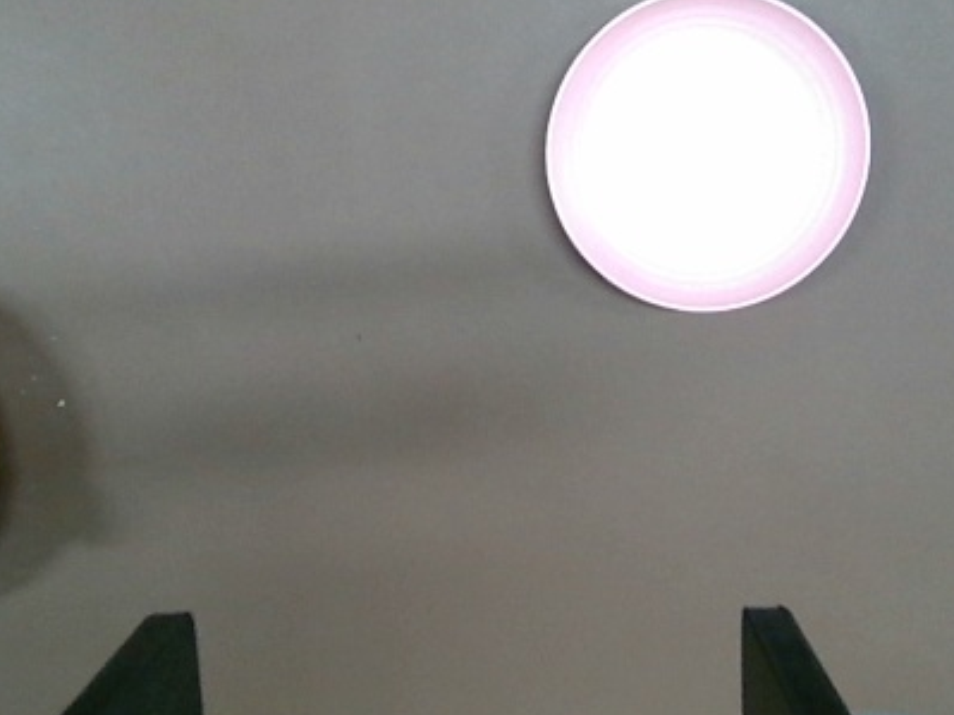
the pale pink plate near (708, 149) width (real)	0.20 m
